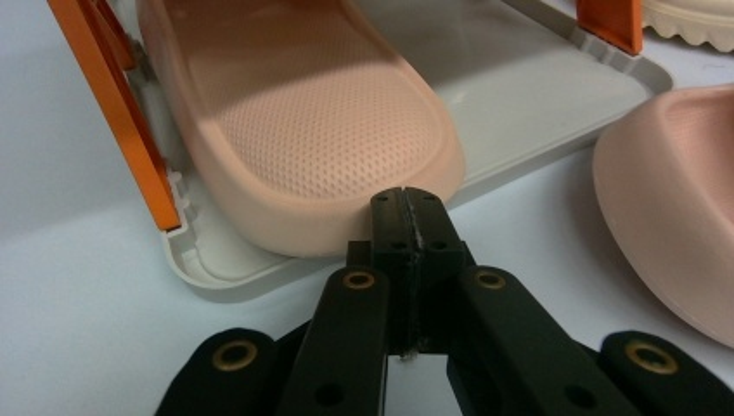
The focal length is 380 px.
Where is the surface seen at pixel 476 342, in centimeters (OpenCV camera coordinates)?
(1.9, 2.3, 6.4)

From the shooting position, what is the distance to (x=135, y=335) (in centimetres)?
11.8

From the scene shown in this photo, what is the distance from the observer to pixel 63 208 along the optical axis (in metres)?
0.148

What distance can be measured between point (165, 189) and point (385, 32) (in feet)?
0.524

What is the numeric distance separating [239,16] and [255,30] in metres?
0.019

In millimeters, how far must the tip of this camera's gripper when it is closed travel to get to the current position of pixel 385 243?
36

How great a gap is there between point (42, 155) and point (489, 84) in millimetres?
212

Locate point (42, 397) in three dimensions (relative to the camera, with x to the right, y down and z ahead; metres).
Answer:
(-0.093, 0.054, 0.108)

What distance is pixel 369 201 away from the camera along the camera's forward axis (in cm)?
10.3

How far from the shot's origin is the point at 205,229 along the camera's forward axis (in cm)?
13.9

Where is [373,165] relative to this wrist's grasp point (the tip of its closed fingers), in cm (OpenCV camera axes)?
(-0.8, -2.0, 0.0)

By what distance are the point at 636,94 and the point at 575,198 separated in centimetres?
8.2

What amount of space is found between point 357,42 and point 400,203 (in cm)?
9.2

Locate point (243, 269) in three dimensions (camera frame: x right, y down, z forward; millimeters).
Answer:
(-43, 21, 130)

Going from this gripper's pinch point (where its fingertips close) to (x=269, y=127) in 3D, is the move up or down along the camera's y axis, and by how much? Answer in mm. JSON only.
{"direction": "up", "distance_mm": 33}

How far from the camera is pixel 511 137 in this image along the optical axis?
6.62 inches

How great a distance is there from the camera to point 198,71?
0.142 m

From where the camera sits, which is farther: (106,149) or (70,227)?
(106,149)

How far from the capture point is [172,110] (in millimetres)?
142

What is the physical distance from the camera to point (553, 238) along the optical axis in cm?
14.0

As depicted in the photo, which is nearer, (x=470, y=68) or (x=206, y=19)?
(x=206, y=19)

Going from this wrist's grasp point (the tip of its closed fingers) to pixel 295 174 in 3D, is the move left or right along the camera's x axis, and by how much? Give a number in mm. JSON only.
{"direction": "left", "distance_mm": 31}

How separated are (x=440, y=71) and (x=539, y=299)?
12.6 centimetres

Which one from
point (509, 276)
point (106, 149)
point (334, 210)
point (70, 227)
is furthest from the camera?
point (106, 149)

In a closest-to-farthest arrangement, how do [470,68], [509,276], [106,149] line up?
[509,276] < [106,149] < [470,68]

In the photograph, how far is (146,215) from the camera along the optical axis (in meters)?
0.146

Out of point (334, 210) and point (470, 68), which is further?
point (470, 68)
